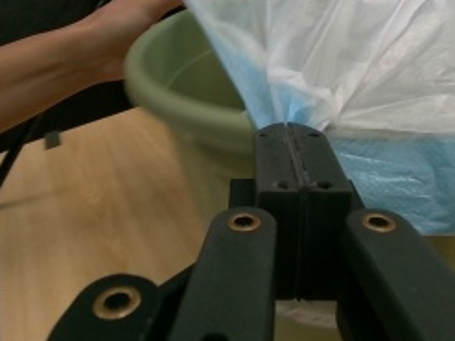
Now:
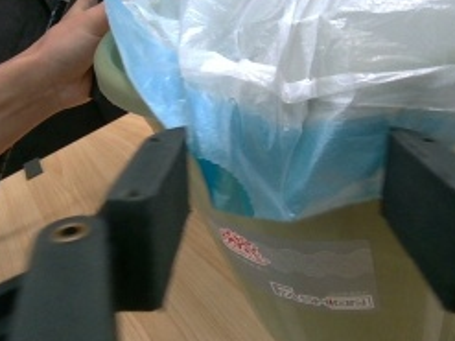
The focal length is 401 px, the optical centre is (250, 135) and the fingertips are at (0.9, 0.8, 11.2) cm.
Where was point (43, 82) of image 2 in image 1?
[93, 52]
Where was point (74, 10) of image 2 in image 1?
out of view
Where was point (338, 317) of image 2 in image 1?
[305, 330]
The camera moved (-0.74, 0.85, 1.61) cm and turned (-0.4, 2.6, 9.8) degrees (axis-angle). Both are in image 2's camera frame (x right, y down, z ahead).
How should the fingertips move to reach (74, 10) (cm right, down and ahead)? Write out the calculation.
In image 1: out of view, so can't triangulate
Estimated depth ≈ 31.2 cm
Right of the camera = (x − centre x) × depth ÷ focal length = (74 − 250) × 31.2 ÷ 401 = -13.7 cm
Down from the camera = (y − centre y) × depth ÷ focal length = (10 − 135) × 31.2 ÷ 401 = -9.7 cm
From the fingertips = (right, down, depth) − fingertips = (-13.7, -9.7, 31.2) − (0.9, 0.8, 11.2) = (-14.6, -10.5, 20.0) cm
If I closed now, would that point be between the fingertips? no
